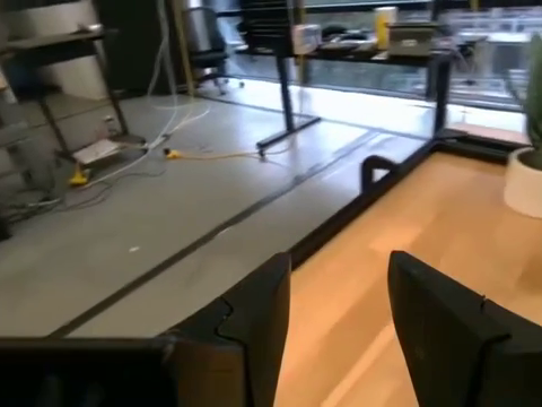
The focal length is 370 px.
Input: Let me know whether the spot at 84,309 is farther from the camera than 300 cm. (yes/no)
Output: No
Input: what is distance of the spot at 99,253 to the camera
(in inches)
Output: 85
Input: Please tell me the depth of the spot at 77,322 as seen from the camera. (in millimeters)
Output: 1712
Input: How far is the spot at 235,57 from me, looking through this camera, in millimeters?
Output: 4715
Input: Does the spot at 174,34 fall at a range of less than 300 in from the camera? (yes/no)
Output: Yes
